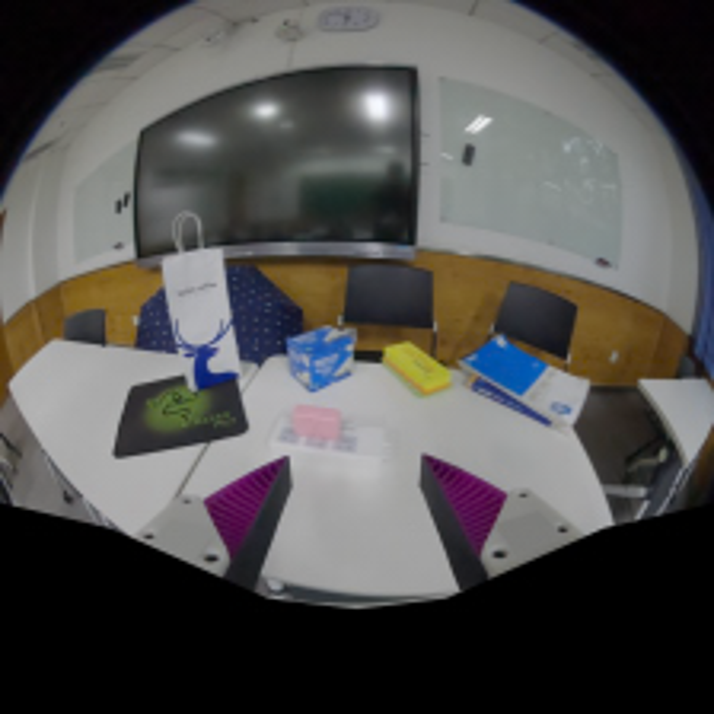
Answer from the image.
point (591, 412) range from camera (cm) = 156
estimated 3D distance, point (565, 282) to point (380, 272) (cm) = 128
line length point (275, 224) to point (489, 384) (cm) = 129
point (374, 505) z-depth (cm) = 34
